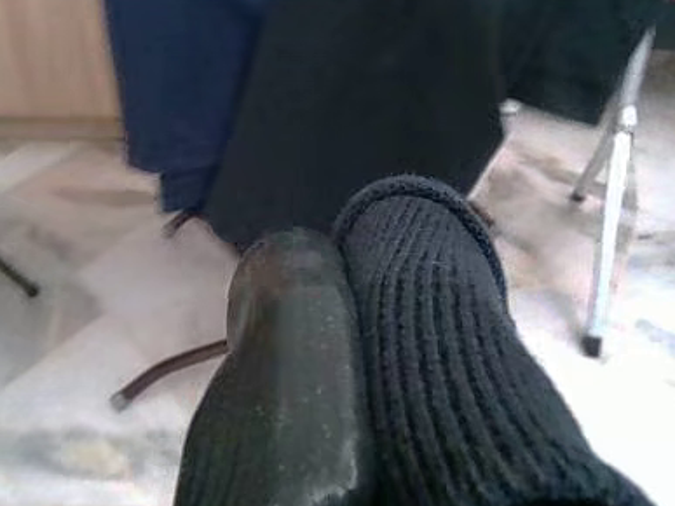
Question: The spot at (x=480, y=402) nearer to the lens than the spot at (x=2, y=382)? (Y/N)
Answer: Y

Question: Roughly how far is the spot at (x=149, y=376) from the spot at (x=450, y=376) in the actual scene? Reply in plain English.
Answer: A straight line from the spot at (x=149, y=376) to the spot at (x=450, y=376) would be 987 mm long.

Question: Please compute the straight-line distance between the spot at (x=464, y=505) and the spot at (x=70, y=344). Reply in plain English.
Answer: In the real scene, the spot at (x=464, y=505) and the spot at (x=70, y=344) are separated by 1106 mm, point to point.

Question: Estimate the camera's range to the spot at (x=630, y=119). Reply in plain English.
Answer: From the look of it, the spot at (x=630, y=119) is 1090 mm from the camera.

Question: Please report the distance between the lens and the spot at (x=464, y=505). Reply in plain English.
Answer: From the look of it, the spot at (x=464, y=505) is 62 mm from the camera.

